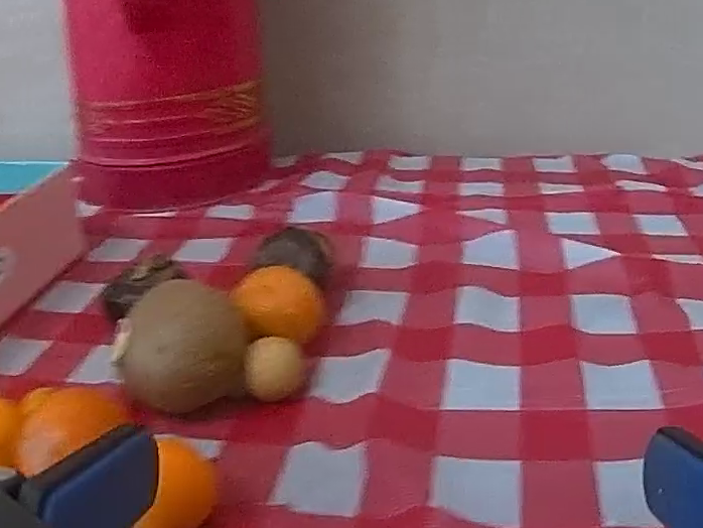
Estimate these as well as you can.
Can you tell me whether the brown kiwi at (179, 342) or the small pale round fruit at (274, 364) is smaller in real life? The small pale round fruit.
Considering the location of the brown kiwi at (179, 342), what displacement along the camera's left/right, up/down and forward/back would the small pale round fruit at (274, 364) need to reach it? 33 millimeters to the left, 9 millimeters up, 15 millimeters back.
